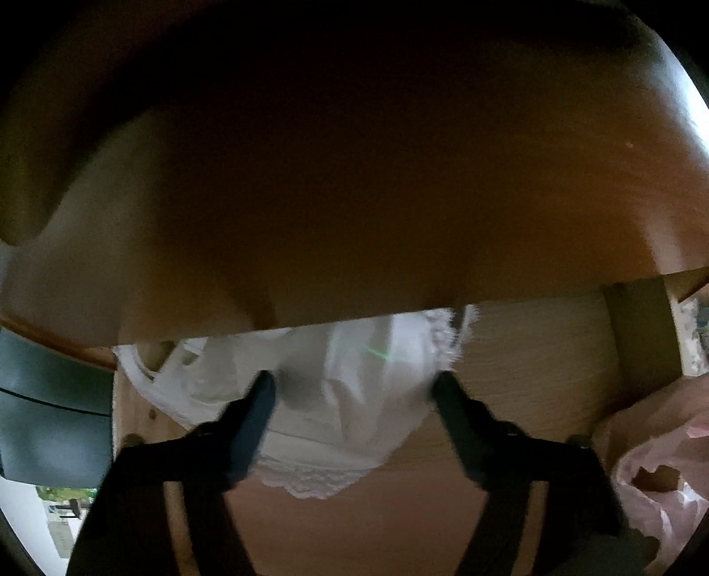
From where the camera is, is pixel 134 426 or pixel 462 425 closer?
pixel 462 425

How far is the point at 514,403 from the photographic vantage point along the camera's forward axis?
5.61 inches

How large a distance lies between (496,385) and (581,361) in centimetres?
6.9

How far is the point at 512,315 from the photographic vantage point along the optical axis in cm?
15.9

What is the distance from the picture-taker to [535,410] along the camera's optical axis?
0.450 feet

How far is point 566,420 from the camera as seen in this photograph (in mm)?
130

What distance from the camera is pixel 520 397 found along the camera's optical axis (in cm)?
14.2

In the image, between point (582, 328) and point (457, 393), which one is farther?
point (582, 328)

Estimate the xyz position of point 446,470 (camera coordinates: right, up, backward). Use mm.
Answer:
(65, -116, -156)

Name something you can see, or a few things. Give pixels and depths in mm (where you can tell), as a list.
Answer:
- drawer [532,354]: 147 mm
- white lace underwear [328,398]

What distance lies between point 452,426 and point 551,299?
127 mm

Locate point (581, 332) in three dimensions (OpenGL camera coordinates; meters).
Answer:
(0.159, -0.020, -0.140)

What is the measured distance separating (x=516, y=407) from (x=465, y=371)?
44mm

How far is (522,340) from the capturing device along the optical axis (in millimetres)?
151

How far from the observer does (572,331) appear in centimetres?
14.2

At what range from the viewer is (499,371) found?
150 mm
